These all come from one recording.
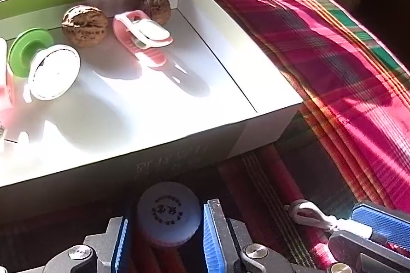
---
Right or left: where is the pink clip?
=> left
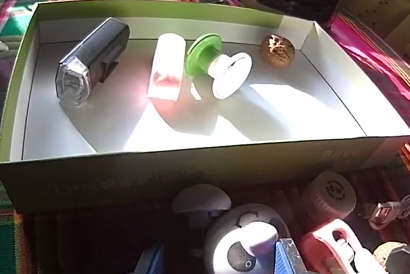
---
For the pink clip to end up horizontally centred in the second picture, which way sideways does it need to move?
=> left
